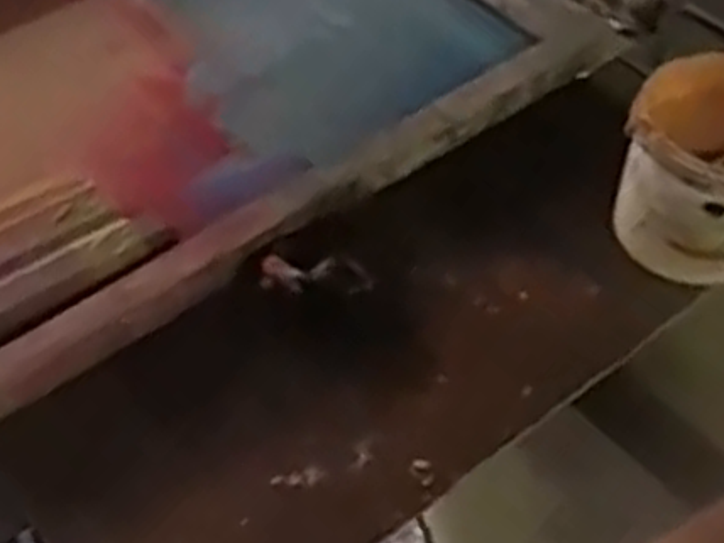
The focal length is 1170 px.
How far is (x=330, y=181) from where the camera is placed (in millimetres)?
908

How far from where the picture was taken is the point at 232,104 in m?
1.006

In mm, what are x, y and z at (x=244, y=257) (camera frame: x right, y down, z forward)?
(-88, -11, 860)

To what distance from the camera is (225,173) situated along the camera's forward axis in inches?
37.09

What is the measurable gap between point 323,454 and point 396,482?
0.167ft

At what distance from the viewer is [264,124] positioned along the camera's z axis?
0.987 metres

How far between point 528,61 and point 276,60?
0.710ft

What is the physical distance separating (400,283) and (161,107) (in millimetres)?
277

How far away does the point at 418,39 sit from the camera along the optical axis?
1.067m

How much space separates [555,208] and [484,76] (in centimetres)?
13.7

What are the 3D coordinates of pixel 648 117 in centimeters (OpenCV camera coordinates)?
(20.5, -11.4, 87.9)

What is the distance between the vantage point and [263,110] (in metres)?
0.997

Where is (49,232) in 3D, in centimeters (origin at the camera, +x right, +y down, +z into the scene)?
(-23.8, -3.0, 86.7)

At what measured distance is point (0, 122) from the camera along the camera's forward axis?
96.7 centimetres

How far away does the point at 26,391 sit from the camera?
78.5 cm

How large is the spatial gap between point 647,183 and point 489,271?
0.129 metres

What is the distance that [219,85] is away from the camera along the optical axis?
101.5 cm

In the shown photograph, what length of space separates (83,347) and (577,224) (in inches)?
15.63
